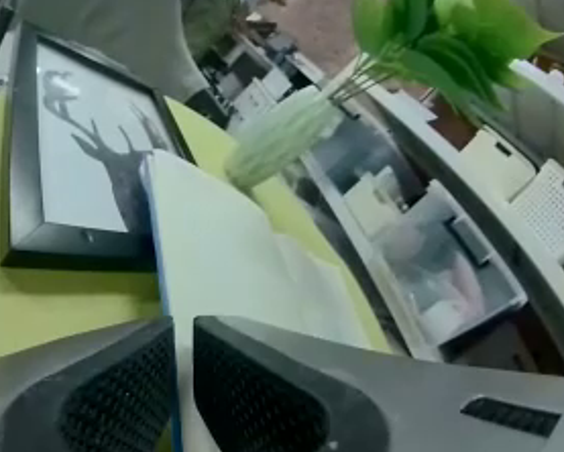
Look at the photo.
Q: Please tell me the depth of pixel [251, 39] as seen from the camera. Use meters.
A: Approximately 2.290 meters.
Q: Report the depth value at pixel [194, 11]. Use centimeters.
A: Approximately 142.9 centimeters.
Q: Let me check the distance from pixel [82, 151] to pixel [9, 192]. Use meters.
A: Approximately 0.062 meters.
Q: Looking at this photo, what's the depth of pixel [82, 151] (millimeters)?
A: Approximately 143 millimeters.
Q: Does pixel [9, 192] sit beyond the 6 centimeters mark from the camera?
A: Yes.
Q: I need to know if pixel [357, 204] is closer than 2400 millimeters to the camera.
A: Yes.
